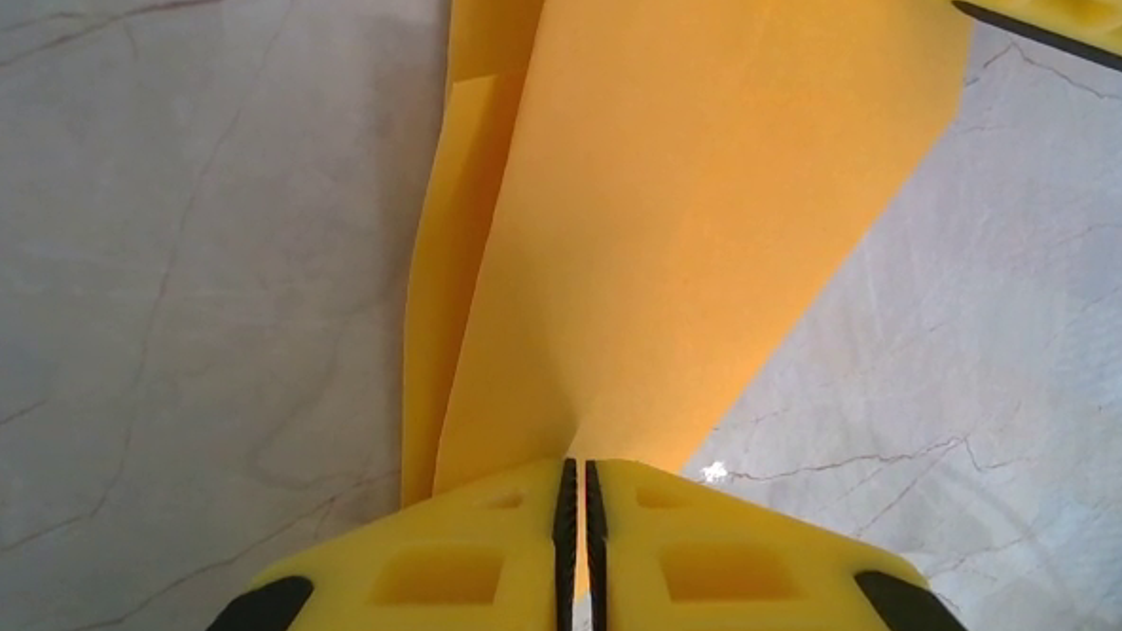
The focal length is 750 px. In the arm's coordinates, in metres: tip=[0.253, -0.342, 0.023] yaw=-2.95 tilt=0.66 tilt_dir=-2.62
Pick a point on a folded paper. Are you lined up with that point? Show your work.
Folded paper: at (679, 194)
Where the gripper would land, going straight down: (554, 476)
Gap right in the image ≈ 0.019 m
Gap up in the image ≈ 0.035 m
Image right, in the arm's axes = (cos(yaw), sin(yaw)) = (cos(-2.95), sin(-2.95)) = (-0.982, -0.190)
Image up, in the arm's axes = (-sin(yaw), cos(yaw)) = (0.190, -0.982)
Move = gap right * image right + gap up * image up = 0.019 * (-0.982, -0.190) + 0.035 * (0.190, -0.982) = (-0.012, -0.038) m
Goal = tip + move = (0.253, -0.342) + (-0.012, -0.038) = (0.241, -0.380) m
Distance to move = sqrt((-0.012)^2 + (-0.038)^2) = 0.040 m
Lined up (within 0.02 m)? 0.040 >= 0.02, so no
